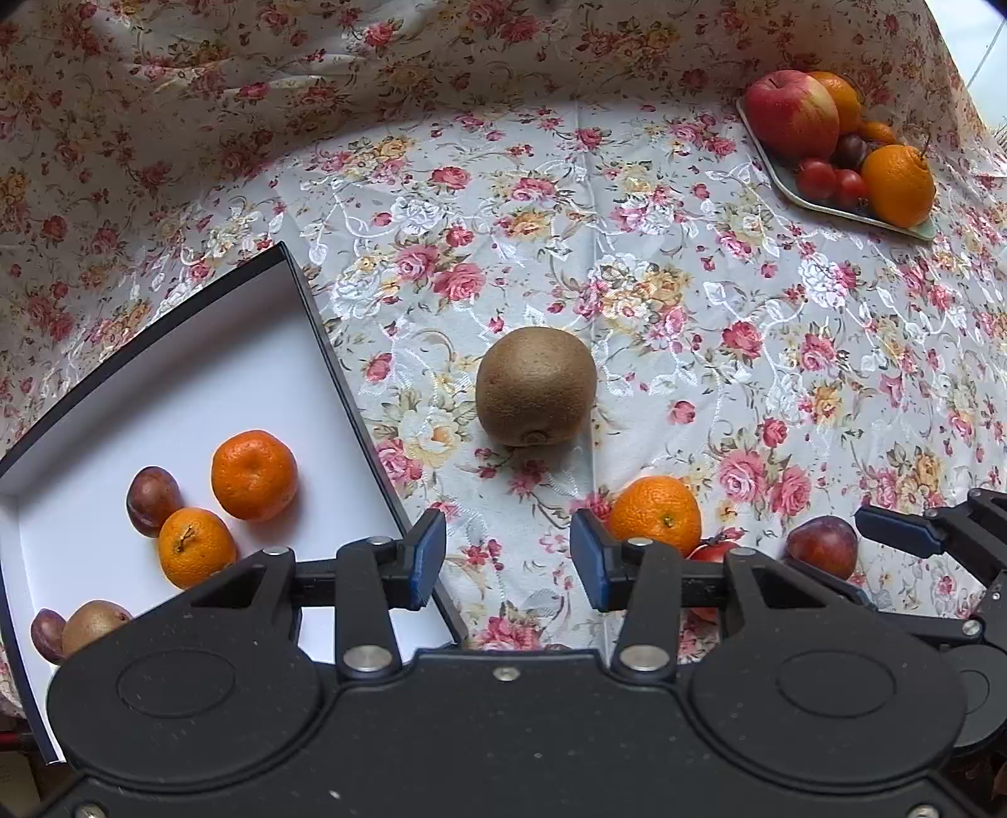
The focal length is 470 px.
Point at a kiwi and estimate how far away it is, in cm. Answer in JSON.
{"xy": [536, 379], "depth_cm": 18.6}
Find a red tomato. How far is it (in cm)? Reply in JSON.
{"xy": [816, 177], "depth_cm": 25.4}
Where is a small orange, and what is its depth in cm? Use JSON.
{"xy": [655, 506], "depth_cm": 18.1}
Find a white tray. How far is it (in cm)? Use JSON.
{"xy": [243, 356], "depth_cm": 23.8}
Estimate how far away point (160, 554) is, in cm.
17.2
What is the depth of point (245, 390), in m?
0.231
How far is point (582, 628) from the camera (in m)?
0.191
